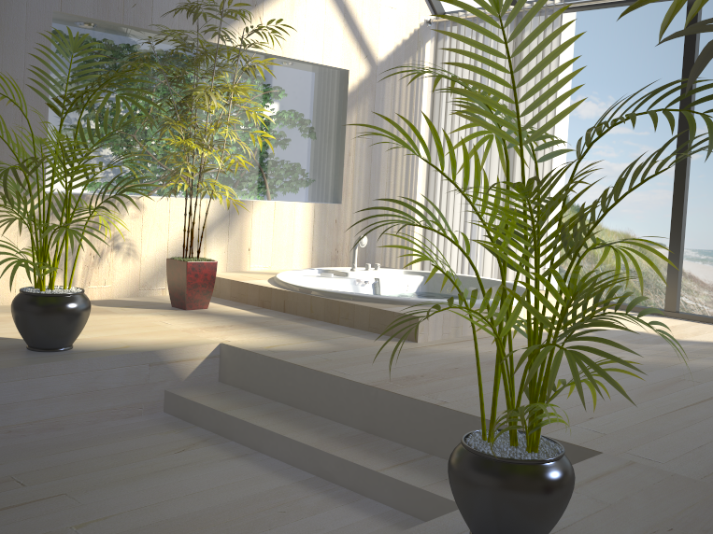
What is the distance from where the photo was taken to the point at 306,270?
542cm

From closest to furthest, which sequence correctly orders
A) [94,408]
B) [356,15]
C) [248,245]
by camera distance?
[94,408]
[248,245]
[356,15]

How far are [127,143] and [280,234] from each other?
4.17ft

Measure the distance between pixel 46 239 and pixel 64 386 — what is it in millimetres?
576

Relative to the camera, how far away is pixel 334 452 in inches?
110

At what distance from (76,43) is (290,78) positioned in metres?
2.26

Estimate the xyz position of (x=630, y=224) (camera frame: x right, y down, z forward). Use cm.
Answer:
(492, -77, 1479)

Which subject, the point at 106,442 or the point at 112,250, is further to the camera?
the point at 112,250

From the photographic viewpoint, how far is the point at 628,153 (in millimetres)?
14686

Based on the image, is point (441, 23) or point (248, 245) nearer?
point (248, 245)

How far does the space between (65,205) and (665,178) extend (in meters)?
13.2

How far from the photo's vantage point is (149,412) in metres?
3.44

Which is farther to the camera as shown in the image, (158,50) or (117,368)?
(158,50)

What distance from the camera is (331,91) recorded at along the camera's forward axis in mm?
5867

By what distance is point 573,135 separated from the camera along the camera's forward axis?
14.8m

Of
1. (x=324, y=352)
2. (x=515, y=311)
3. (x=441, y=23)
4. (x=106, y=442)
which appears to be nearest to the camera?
(x=515, y=311)

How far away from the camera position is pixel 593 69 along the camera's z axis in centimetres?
1462

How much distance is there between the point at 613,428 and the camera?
2646 millimetres

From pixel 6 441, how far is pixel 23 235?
1.65 m

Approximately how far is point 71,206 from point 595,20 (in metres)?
13.1

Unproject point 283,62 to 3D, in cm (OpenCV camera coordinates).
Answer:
(-49, -139, 553)

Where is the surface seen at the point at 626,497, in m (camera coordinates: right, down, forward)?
(0.66, 0.56, 2.04)

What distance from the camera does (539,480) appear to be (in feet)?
5.27
